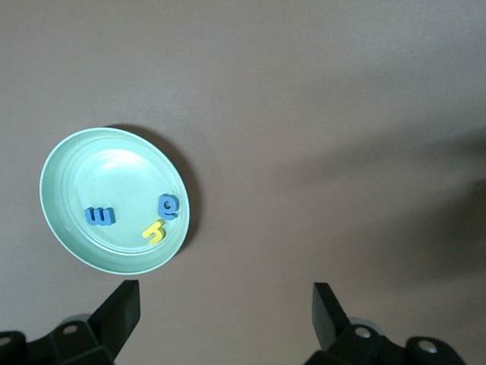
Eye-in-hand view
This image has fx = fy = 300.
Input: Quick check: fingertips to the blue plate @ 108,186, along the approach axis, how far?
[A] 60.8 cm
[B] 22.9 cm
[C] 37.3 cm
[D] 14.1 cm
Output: [B]
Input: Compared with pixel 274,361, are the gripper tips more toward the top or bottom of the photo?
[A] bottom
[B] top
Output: [B]
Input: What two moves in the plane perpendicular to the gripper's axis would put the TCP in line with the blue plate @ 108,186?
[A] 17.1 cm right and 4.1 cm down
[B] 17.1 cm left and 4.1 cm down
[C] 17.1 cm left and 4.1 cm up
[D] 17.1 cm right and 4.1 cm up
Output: [C]
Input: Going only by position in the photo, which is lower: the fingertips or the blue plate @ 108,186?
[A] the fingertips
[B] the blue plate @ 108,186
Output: [A]
